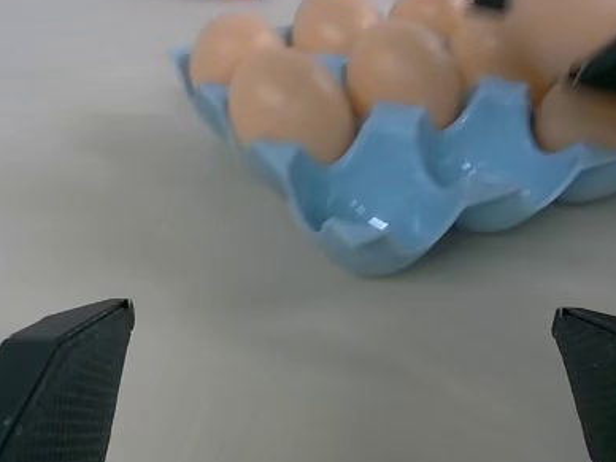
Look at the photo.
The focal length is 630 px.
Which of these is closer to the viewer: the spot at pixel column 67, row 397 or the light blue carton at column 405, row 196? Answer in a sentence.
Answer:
The spot at pixel column 67, row 397 is closer to the camera.
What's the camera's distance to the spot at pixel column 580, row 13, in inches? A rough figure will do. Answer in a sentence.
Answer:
The depth is 7 inches.
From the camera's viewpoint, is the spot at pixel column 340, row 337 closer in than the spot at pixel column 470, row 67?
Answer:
Yes
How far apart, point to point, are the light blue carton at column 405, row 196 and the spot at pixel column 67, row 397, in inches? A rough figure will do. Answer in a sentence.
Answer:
That's roughly 6 inches.
